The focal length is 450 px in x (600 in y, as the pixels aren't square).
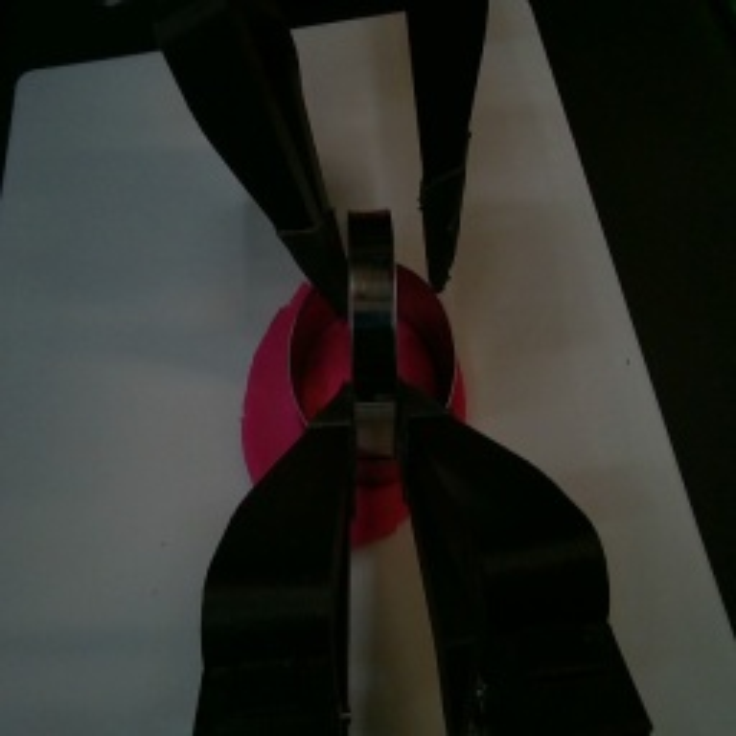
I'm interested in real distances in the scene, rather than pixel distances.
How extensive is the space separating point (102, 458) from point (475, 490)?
13.5cm

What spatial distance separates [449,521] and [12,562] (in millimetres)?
153

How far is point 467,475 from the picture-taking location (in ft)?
0.32

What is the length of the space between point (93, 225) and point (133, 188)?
1.9 centimetres

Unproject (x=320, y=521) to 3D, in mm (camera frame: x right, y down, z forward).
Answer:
(-9, 22, 86)

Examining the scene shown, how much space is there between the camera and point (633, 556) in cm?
15.5

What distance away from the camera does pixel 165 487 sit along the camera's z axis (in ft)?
0.52

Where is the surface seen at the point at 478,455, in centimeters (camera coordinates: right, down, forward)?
(2.5, 1.4, 10.0)

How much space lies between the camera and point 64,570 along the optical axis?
15.2cm

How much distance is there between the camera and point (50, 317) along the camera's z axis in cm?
16.7

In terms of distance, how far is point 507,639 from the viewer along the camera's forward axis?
2.82 inches

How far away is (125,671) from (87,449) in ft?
0.19

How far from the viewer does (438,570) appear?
114 mm

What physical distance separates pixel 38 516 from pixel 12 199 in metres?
0.09

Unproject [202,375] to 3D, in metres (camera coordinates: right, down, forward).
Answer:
(-0.061, 0.002, 0.166)

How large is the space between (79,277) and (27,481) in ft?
0.19

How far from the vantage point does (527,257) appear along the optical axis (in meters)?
0.17

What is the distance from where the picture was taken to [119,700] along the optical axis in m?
0.14
